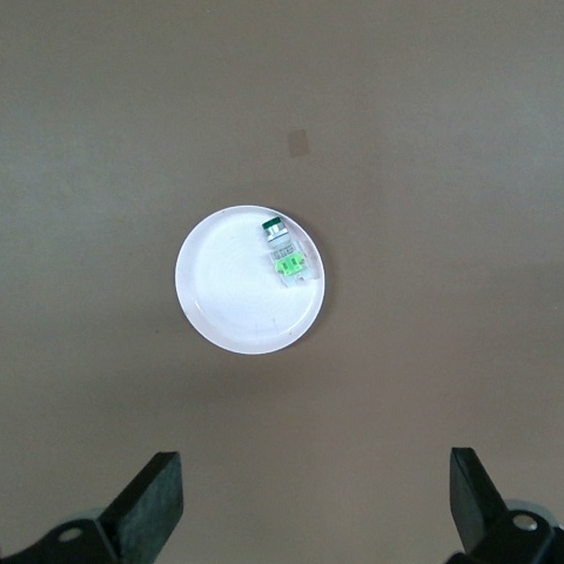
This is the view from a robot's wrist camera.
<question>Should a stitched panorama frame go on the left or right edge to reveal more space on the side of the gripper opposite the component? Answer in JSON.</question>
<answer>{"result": "right"}</answer>
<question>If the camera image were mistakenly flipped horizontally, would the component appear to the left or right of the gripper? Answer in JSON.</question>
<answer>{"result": "right"}</answer>
